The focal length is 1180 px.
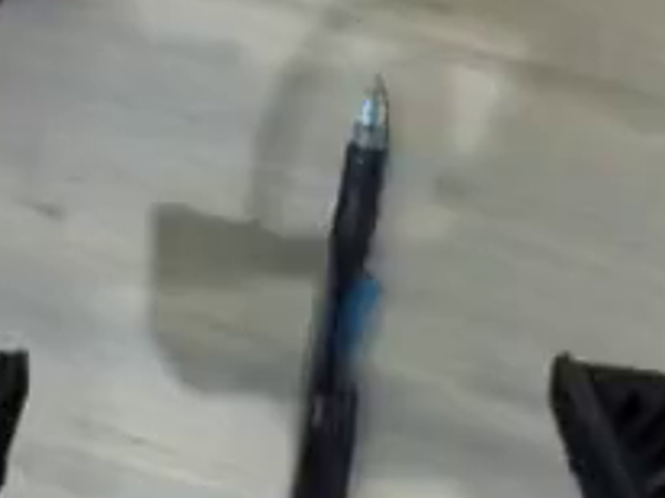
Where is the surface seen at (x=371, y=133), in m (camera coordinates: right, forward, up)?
(0.011, 0.338, 0.033)

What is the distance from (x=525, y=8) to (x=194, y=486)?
6.94 inches

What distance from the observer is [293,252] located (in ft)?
1.154

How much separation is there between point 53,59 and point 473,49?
0.123 metres

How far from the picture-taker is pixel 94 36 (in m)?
0.344

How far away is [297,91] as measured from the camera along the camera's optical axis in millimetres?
343

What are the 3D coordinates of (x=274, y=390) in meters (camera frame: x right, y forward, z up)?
(-0.018, 0.360, -0.044)

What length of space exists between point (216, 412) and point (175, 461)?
0.021m

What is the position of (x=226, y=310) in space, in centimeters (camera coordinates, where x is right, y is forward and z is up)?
(-3.2, 35.7, -1.9)

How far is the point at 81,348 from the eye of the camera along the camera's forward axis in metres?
0.362

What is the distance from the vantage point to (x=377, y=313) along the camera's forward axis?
354 millimetres

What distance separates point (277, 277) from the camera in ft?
1.161

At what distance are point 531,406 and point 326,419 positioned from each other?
0.203ft

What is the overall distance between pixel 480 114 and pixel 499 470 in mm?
108

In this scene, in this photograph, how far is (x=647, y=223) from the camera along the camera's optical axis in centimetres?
34.3

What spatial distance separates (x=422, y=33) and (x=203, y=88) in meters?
0.065

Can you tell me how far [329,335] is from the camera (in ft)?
1.142

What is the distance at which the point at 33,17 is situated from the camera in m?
0.344
